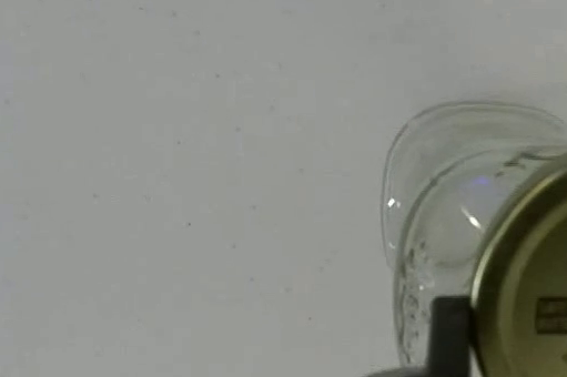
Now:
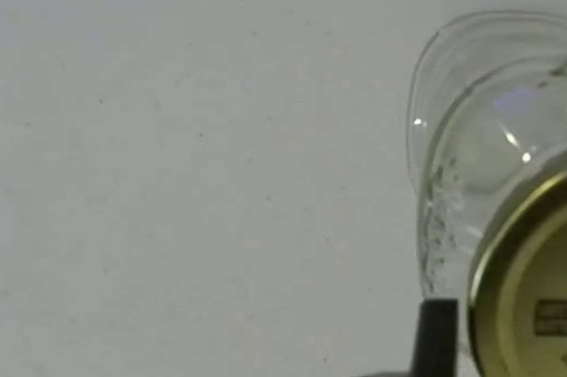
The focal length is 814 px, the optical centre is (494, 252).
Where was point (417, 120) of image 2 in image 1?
[391, 201]
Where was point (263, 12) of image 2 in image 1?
[247, 110]
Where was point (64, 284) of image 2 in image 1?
[56, 368]
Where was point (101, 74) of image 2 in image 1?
[95, 170]
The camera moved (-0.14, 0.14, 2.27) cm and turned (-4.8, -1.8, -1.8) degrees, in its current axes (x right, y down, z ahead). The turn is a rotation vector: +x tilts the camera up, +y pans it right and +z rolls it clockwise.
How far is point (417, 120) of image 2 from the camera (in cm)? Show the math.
Match in image 1: (391, 201)
Lens distortion: small
Without the rotation = (391, 201) rotated by (4.8, 1.8, 1.8) degrees = (419, 129)
Parallax in y = 129 - 120 = 9 px, too small to triangulate
Depth by eye: about 31.2 cm
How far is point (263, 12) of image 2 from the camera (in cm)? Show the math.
Match in image 1: (247, 110)
Lens distortion: small
Without the rotation = (247, 110) rotated by (4.8, 1.8, 1.8) degrees = (276, 33)
Parallax in y = 33 - 12 = 21 px
Pixels from centre = 33 - 252 = -219 px
Depth = (focal length * move down - pixels from centre * move ahead) / parallax = (814 * 0.14 - (-219) * 2.27) / 21 = (113.96 - (-497.13)) / 21 = 611.09 / 21 = 29.1 cm
